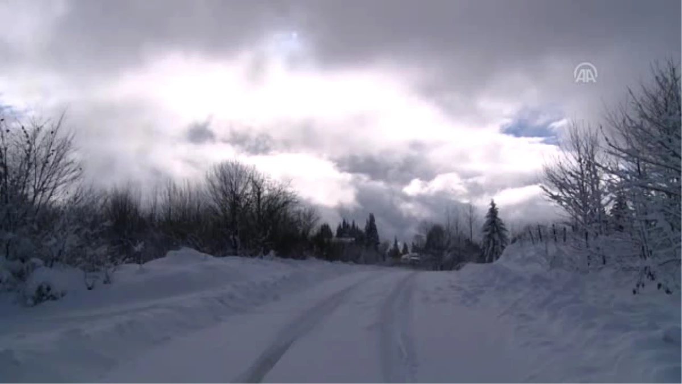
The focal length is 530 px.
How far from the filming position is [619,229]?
14.9 metres

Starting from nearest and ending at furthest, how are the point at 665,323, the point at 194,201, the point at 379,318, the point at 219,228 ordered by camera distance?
the point at 665,323, the point at 379,318, the point at 219,228, the point at 194,201

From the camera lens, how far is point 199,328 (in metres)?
11.4

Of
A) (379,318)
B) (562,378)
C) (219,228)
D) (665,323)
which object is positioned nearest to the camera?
(562,378)

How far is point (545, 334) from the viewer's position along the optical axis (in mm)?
9406

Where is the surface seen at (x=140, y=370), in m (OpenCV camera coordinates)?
(-2.95, 2.63, 7.80)

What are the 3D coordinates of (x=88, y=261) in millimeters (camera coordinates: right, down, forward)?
(-7406, 2033, 15539)

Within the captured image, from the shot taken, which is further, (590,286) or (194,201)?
(194,201)

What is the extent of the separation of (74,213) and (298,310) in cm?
778

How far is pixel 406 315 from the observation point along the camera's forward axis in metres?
13.0

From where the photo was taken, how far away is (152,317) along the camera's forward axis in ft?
35.9

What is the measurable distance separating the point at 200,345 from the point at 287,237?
1649 inches

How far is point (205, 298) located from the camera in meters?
14.1

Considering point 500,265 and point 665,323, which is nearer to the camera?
point 665,323

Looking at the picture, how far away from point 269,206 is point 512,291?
3586 centimetres

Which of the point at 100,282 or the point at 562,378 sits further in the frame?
the point at 100,282

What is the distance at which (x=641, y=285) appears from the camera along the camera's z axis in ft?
42.3

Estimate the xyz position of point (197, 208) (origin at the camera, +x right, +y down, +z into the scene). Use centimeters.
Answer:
(-1496, 172, 5525)

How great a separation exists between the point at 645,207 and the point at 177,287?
12.6m

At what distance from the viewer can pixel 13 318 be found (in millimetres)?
11172

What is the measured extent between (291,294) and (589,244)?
981 cm

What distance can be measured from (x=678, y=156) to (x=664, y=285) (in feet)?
13.8

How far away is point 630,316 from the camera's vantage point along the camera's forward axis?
9070 mm
